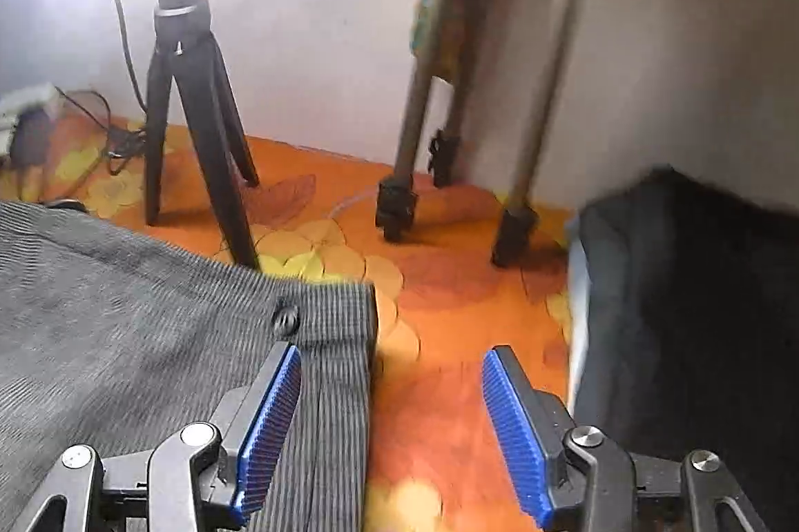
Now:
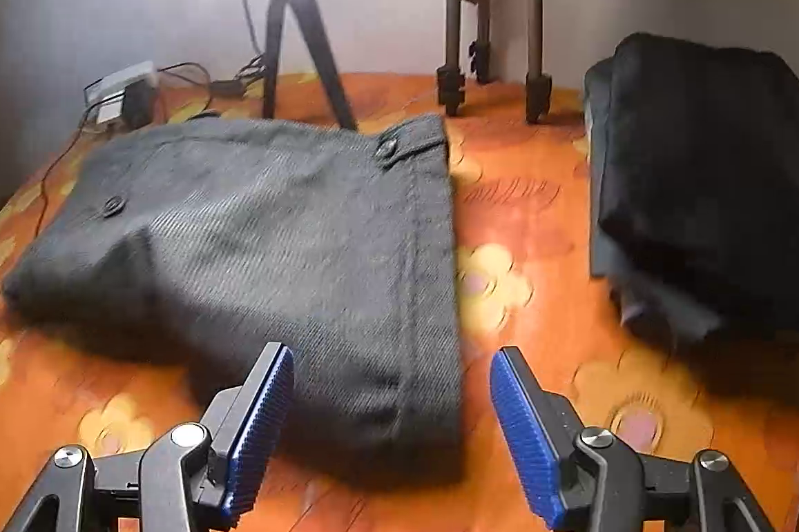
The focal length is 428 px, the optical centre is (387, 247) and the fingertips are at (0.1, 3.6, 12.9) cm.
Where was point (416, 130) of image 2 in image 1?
[329, 309]
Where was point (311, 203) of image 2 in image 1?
[173, 397]
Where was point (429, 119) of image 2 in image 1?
[351, 292]
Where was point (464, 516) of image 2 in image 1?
out of view
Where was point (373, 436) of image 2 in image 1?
out of view
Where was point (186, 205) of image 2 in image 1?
[28, 353]
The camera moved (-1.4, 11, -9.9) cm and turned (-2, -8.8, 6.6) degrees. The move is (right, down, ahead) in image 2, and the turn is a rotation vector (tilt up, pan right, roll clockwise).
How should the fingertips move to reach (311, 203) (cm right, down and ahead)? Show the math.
Match in image 1: (173, 397)
Lens distortion: too large to triangulate
Depth by eye ≈ 30.6 cm
Right of the camera ≈ -5.6 cm
Down from the camera ≈ -3.2 cm
Offset = (right, down, depth) - fingertips = (-5.6, -3.2, 30.6) - (0.1, 3.6, 12.9) = (-5.7, -6.8, 17.7) cm
Would closing now pinch that exact spot? no
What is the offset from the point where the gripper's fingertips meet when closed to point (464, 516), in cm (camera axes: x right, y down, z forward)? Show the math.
Match in image 1: out of view, so can't triangulate
Depth by eye ≈ 17.5 cm
Right of the camera ≈ 3.7 cm
Down from the camera ≈ 13.0 cm
Offset = (right, down, depth) - fingertips = (3.7, 13.0, 17.5) - (0.1, 3.6, 12.9) = (3.6, 9.4, 4.6) cm
Would closing now pinch that exact spot? no
